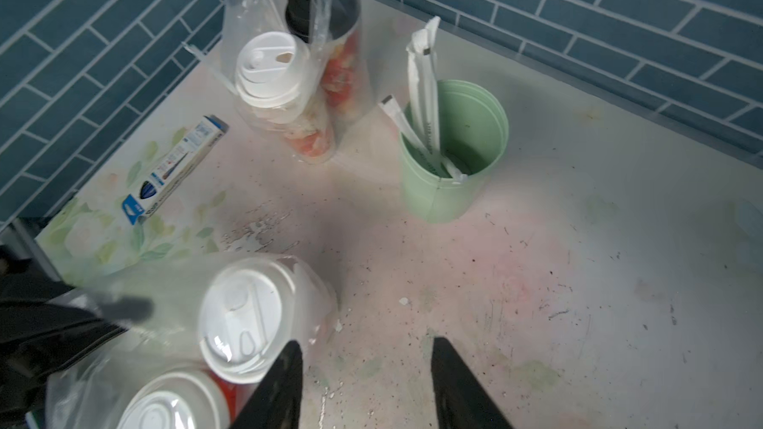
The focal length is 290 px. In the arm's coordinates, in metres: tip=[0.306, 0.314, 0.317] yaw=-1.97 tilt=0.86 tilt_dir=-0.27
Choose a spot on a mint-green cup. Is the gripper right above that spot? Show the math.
Mint-green cup: at (438, 200)
Where the gripper would land: (393, 325)
Error right in the picture ≈ 0.060 m
Error up in the picture ≈ 0.124 m
Picture right, in the arm's axes = (cos(yaw), sin(yaw)) = (cos(-1.97), sin(-1.97)) = (-0.389, -0.921)
Picture up, in the arm's axes = (-sin(yaw), cos(yaw)) = (0.921, -0.389)
Move = error right × picture right + error up × picture up = 0.060 × (-0.389, -0.921) + 0.124 × (0.921, -0.389) = (0.091, -0.103) m
New position = tip + move = (0.306, 0.314) + (0.091, -0.103) = (0.397, 0.211) m
Distance to move = √(0.091² + (-0.103)²) = 0.137 m
Lined up (within 0.02 m)? 0.137 ≥ 0.02, so no
